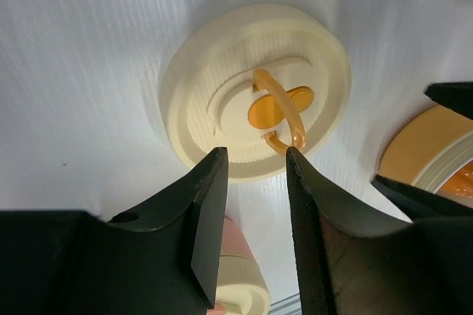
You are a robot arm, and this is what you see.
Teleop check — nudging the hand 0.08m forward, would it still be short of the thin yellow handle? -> No.
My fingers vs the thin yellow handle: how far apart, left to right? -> Right 0.005m.
